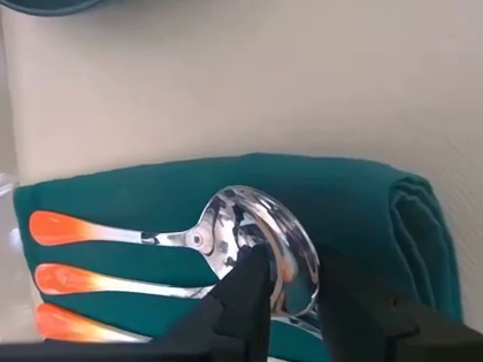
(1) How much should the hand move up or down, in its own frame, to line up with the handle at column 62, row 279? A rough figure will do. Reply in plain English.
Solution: The gripper's vertical error to the handle at column 62, row 279, expressed in its own frame, is 2 inches down.
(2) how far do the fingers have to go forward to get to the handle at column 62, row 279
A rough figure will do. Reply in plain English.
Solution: The handle at column 62, row 279 lies ahead of the gripper tips, along the gripper axis, by 3 inches.
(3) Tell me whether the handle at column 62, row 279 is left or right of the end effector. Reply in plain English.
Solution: The side of the gripper that the handle at column 62, row 279 is on is the left.
